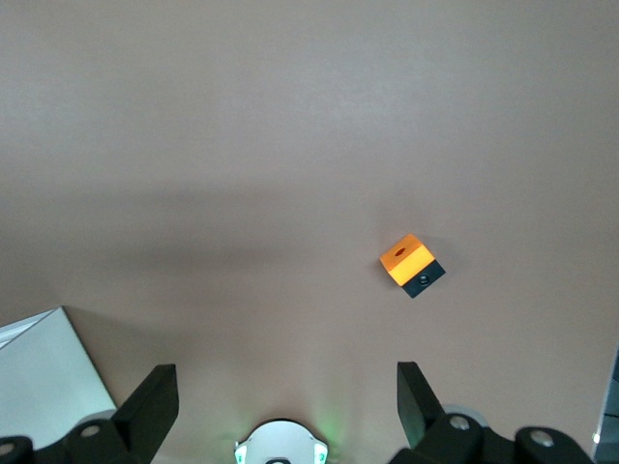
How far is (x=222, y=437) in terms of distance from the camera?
0.771 m

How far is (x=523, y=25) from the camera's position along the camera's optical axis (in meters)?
0.582

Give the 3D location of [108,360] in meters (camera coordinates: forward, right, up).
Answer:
(0.714, -0.390, -0.244)

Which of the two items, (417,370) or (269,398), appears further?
(269,398)

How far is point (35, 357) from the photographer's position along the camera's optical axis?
58.9 centimetres

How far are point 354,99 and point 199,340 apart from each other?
0.518 m

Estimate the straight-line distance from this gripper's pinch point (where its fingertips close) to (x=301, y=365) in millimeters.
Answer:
602

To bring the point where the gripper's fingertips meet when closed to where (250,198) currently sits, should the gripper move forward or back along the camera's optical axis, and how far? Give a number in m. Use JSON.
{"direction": "forward", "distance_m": 0.478}

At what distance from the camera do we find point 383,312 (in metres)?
0.706

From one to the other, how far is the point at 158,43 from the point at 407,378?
621mm

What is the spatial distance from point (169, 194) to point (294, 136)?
23.4 centimetres

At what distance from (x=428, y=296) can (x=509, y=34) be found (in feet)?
1.498

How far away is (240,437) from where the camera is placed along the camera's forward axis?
77.2 cm

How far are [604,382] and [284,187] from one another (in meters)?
0.760

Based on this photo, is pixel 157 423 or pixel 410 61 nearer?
pixel 157 423

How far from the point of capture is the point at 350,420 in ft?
2.524

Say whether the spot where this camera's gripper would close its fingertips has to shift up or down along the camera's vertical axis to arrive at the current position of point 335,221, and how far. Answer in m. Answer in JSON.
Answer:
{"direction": "up", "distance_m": 0.080}

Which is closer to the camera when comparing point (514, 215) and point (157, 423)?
point (157, 423)

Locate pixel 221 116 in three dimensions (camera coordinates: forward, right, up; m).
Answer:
(0.606, -0.147, 0.190)

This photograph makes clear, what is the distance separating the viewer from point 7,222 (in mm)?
639

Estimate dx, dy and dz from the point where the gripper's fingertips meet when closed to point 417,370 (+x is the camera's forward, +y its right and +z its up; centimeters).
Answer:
(-2.0, 5.1, 0.7)

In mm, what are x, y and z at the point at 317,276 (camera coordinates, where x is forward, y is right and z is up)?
(683, 11, -79)

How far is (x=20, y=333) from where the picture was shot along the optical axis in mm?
595

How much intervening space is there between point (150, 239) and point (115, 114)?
0.212 meters

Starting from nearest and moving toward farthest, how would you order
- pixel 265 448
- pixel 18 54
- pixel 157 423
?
pixel 157 423 → pixel 18 54 → pixel 265 448

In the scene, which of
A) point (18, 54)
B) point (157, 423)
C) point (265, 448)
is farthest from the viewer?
point (265, 448)

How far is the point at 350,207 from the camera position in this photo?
2.135 ft
